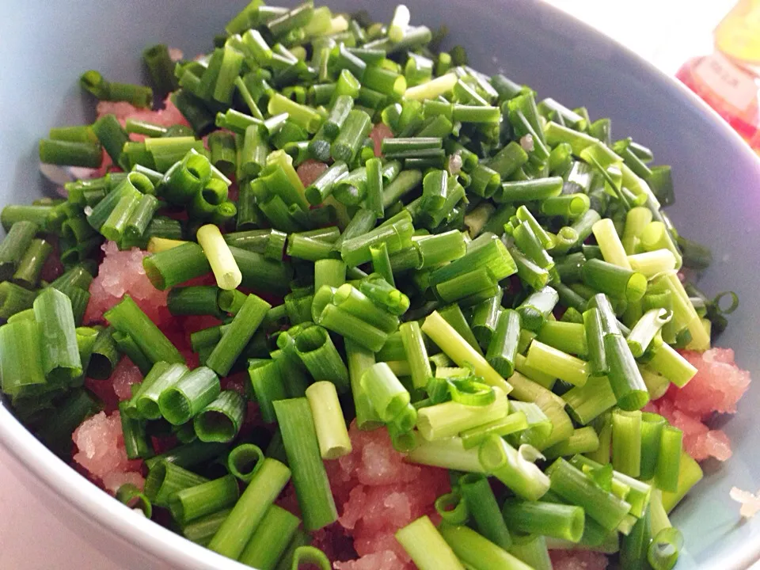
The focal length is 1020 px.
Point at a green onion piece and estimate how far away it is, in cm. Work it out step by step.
Position in the image: (305, 463)
Edges: (290, 400), (321, 526)
Span in pixels = √((321 - 290)² + (526 - 400)²) = 130 px
Physical span ≈ 2.4 cm
Distance from the camera = focal length · physical span / span in pixels = 1020 · 2.4 / 130 = 18.8 cm
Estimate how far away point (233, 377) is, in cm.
20.5
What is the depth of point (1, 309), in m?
0.207
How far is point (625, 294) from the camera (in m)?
0.221
